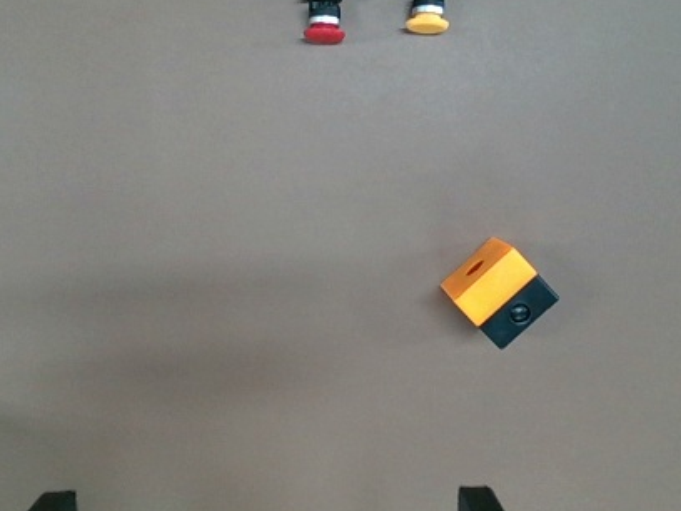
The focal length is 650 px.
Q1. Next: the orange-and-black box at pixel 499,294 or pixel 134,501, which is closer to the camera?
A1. orange-and-black box at pixel 499,294

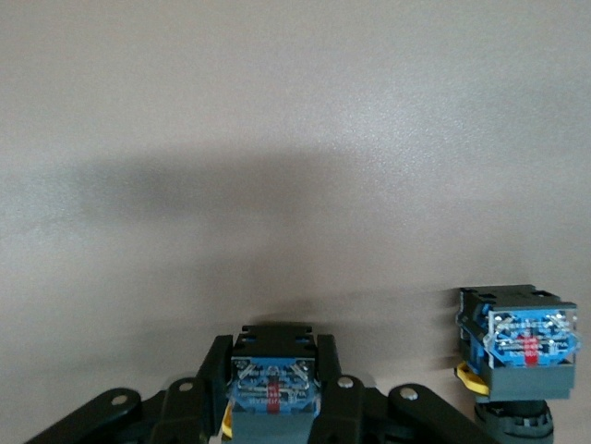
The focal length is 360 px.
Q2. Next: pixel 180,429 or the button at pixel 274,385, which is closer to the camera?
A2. pixel 180,429

